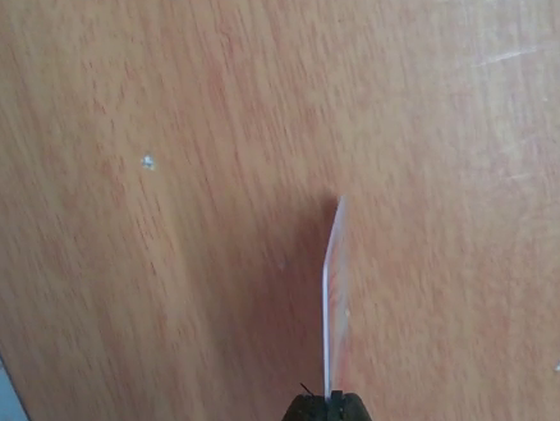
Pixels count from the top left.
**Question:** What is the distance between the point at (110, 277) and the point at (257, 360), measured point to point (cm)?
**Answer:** Looks like 4.7cm.

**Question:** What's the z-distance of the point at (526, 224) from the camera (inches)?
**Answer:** Somewhere near 5.4in.

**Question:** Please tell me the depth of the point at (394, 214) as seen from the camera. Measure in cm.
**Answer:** Estimated at 13.5cm.

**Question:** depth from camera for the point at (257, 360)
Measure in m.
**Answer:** It's about 0.144m away.

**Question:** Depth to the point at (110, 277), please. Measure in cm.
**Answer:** About 13.6cm from the camera.

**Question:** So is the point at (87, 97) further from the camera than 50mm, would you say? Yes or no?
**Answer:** yes

